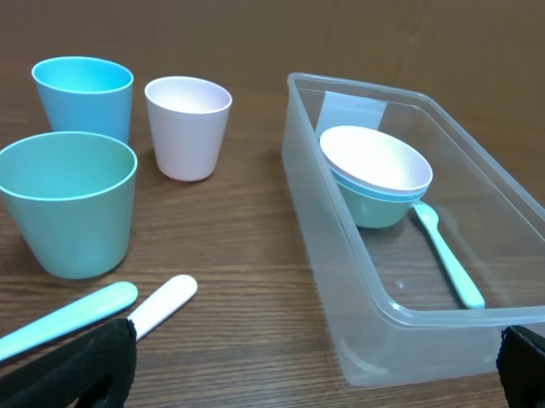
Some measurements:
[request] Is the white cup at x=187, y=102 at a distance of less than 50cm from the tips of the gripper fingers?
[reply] Yes
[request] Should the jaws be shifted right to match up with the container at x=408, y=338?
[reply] Yes
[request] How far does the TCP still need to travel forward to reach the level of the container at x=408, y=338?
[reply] 76mm
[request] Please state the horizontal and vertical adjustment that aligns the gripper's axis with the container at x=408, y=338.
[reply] Right by 48mm; down by 78mm
